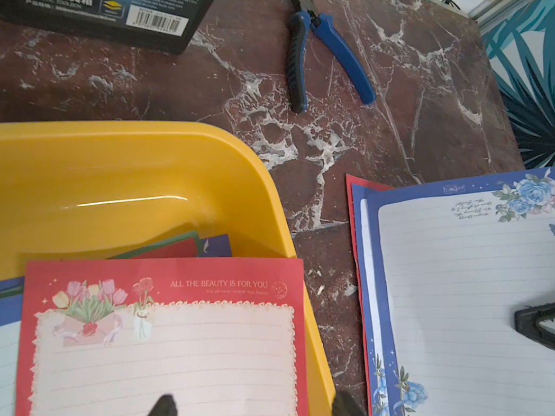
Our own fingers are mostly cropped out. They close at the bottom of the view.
I need to center on the red-bordered sheet located at <214, 356>. Shift left or right?
For the red-bordered sheet located at <214, 356>, it's left.

Still short of the red-bordered sheet located at <214, 356> after the jaws advance 30 cm straight ahead? (Y/N)
N.

